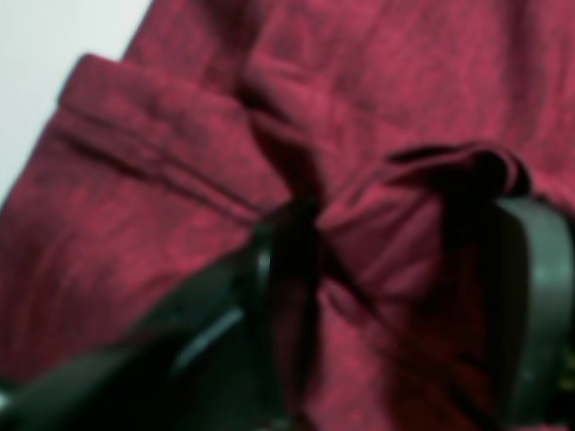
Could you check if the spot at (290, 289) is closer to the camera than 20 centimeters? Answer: Yes.
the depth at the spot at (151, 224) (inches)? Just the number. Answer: 4.7
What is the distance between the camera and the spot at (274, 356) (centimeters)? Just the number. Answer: 9.1
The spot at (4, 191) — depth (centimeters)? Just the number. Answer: 12.2
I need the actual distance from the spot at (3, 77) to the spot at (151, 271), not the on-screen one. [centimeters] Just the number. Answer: 5.0
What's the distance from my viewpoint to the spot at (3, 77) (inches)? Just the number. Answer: 5.0
